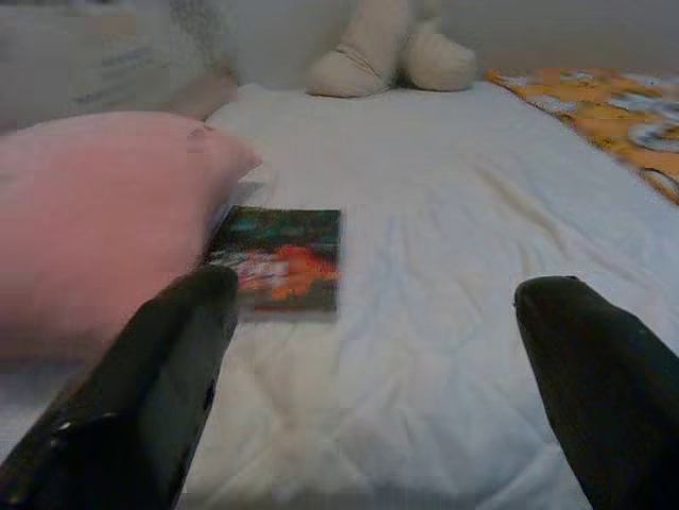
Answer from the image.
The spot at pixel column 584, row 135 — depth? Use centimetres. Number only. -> 80
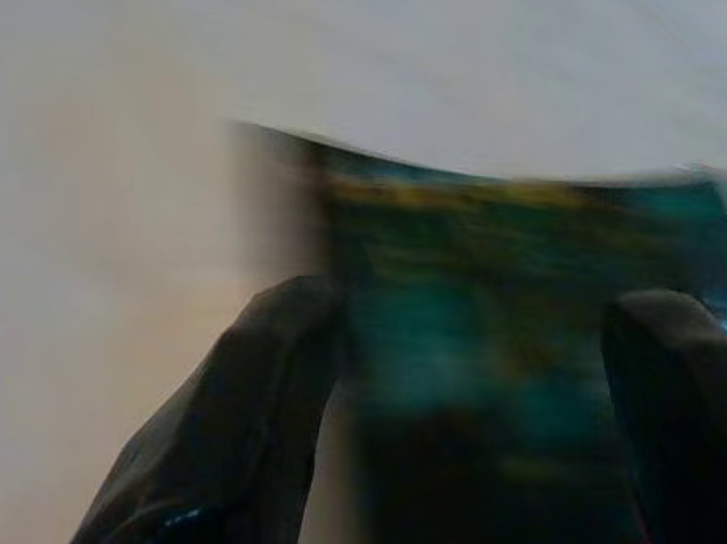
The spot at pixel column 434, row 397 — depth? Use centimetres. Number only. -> 13
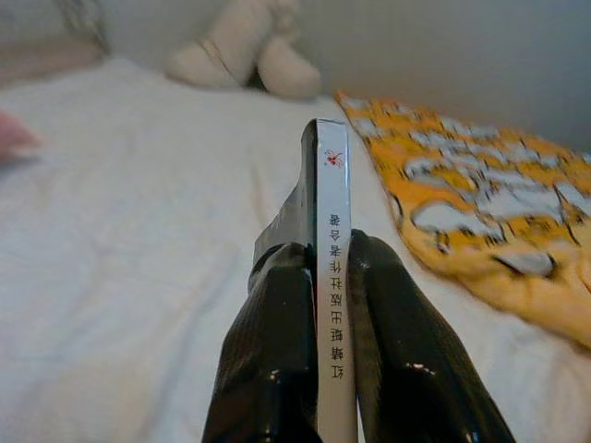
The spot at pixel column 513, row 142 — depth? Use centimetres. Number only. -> 111
